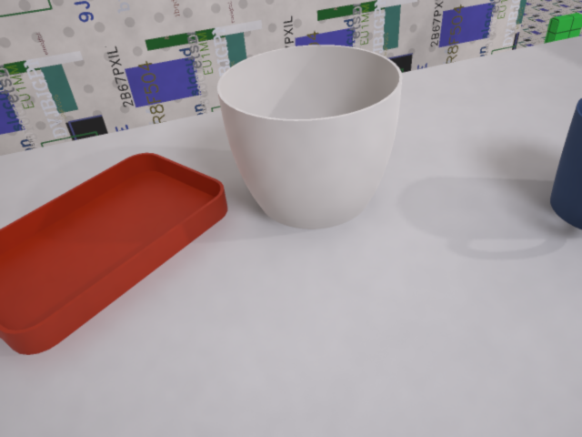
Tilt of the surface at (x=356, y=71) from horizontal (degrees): 88
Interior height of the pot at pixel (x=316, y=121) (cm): 12.1
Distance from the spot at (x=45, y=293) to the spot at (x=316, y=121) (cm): 26.8
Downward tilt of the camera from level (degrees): 39
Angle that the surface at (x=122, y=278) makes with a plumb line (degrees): 0
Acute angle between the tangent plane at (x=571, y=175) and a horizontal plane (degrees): 88
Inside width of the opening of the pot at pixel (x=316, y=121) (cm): 15.4
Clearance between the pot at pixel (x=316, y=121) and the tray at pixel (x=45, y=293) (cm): 2.2
